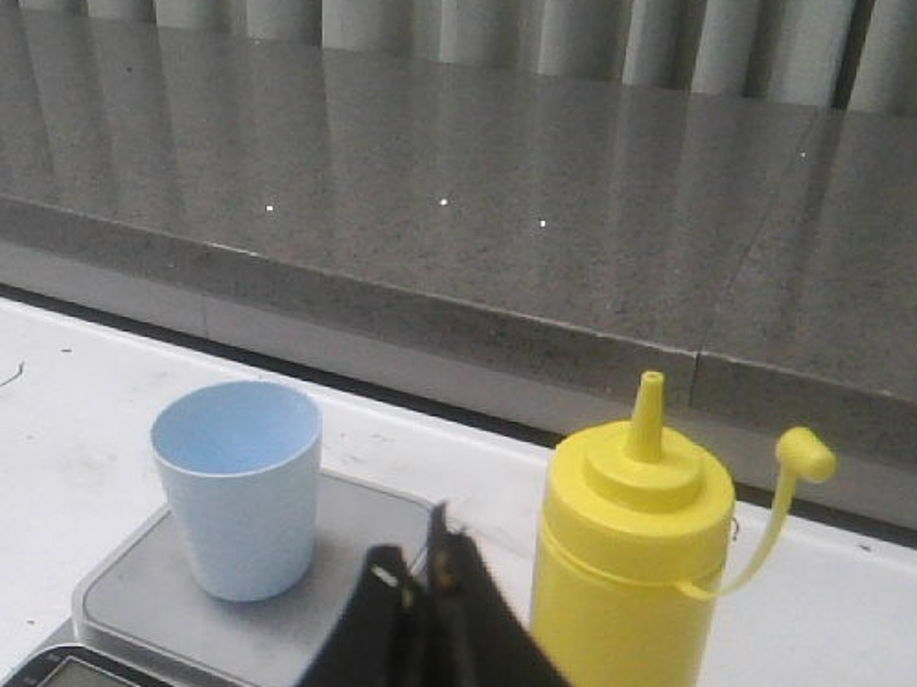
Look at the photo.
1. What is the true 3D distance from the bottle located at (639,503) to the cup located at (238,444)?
8.2 inches
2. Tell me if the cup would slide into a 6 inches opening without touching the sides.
Yes
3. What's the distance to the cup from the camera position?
16.9 inches
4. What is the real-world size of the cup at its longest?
3.9 inches
